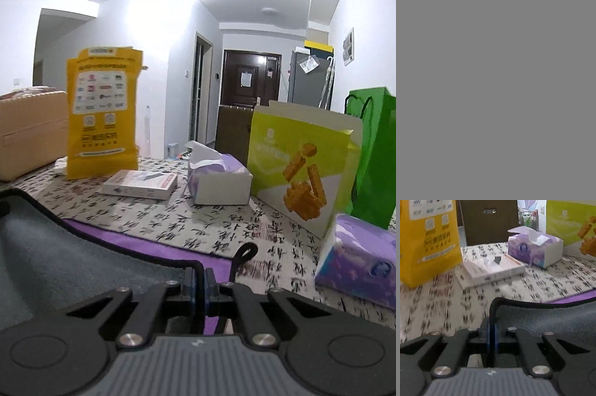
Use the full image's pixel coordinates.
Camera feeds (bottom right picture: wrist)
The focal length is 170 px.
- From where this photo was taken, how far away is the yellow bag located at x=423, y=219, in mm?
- approximately 322 mm
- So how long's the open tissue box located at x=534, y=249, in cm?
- approximately 16.7 cm
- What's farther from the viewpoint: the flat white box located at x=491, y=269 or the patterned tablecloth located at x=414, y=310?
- the flat white box
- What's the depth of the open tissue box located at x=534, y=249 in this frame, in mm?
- approximately 424 mm
